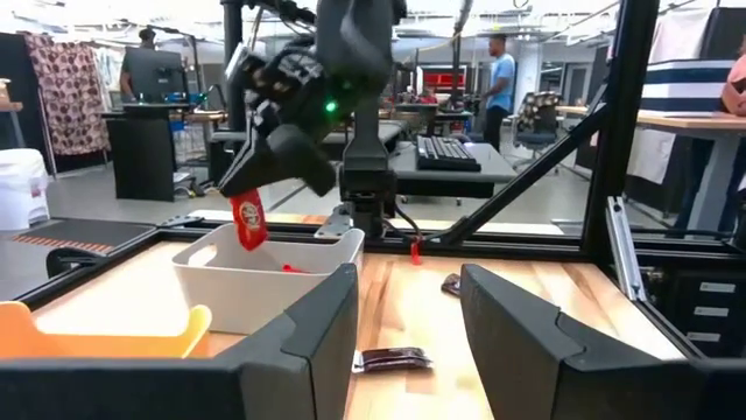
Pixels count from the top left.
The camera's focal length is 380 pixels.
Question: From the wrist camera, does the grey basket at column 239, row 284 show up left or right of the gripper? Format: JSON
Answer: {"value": "left"}

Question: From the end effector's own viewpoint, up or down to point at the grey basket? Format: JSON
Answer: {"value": "down"}

